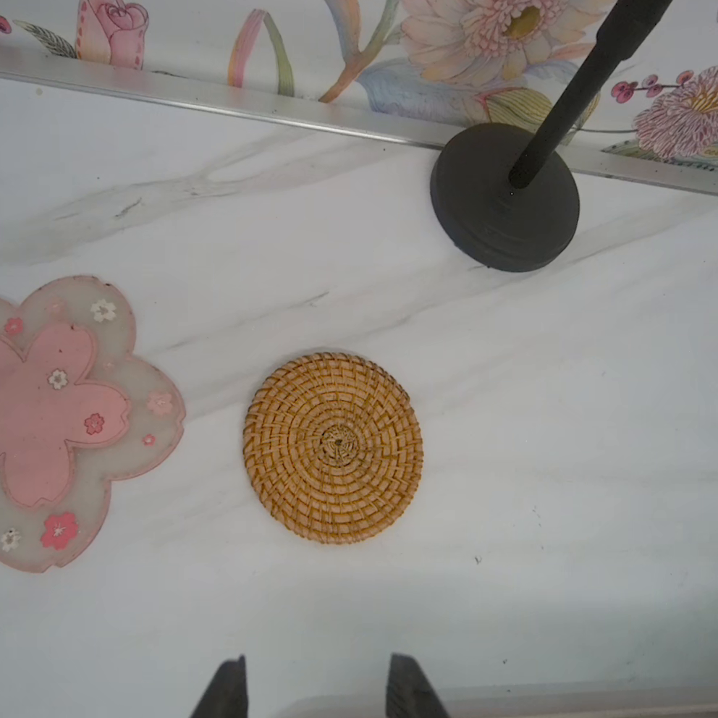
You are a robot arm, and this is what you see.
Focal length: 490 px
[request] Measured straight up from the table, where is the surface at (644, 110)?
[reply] 2.2 cm.
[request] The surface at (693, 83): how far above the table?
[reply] 4.8 cm.
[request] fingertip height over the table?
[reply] 17.4 cm.
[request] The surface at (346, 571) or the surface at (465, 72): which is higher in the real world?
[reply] The surface at (465, 72).
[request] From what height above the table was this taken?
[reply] 27.8 cm.
